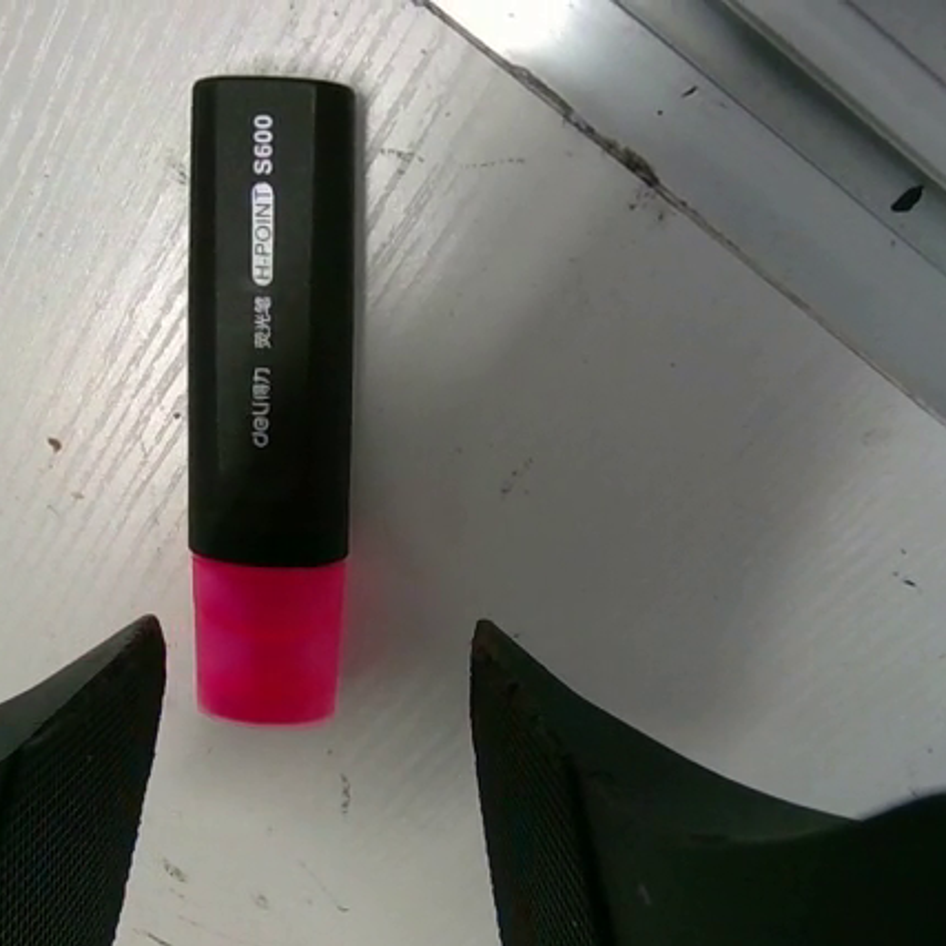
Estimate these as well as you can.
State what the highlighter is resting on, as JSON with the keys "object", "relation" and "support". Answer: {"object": "highlighter", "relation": "on", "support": "white surface"}
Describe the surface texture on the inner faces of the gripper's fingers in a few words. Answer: A fine mesh-like grid
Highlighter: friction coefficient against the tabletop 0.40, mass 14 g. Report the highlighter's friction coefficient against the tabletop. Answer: The highlighter's friction coefficient against the tabletop is 0.40.
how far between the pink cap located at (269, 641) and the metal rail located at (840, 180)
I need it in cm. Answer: 11.9 cm
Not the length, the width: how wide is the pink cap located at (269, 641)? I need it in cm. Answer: 2.5 cm
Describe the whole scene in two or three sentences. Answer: A black and pink highlighter lies on a scuffed white surface with a faint grain. Two dark gripper fingers reach in from the bottom of the view, and a silvery metal rail runs diagonally across the top right corner.
